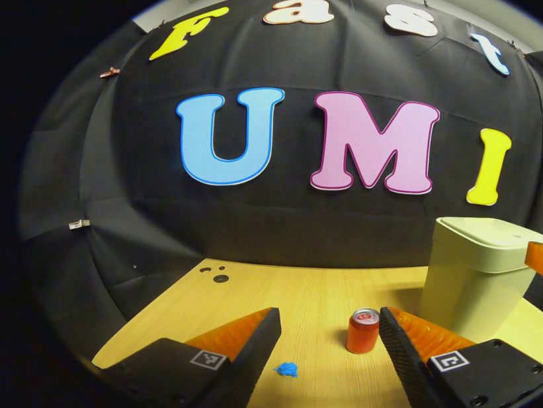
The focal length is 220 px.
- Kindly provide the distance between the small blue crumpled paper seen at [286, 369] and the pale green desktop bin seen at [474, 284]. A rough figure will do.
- 36 cm
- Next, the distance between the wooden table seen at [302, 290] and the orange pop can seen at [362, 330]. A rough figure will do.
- 29 cm
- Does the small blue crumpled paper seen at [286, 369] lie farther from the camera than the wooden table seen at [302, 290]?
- Nope
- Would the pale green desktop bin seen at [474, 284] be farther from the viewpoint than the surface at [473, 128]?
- Nope
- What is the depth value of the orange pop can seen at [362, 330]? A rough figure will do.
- 28 cm
